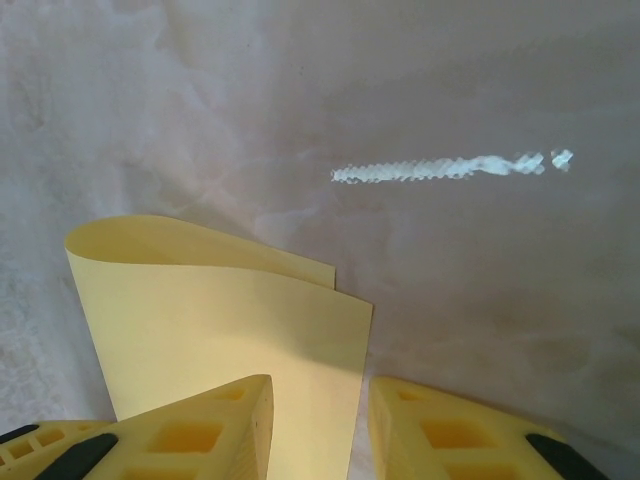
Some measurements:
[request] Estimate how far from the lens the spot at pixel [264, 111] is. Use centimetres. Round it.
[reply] 9 cm
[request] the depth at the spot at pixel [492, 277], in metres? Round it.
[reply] 0.07 m
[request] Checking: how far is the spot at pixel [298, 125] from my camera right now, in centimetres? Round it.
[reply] 8 cm
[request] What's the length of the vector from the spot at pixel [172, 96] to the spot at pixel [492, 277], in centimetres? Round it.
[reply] 9 cm
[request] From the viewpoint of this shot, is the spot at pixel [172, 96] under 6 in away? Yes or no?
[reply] yes
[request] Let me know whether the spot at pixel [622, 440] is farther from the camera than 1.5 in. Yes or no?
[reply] yes
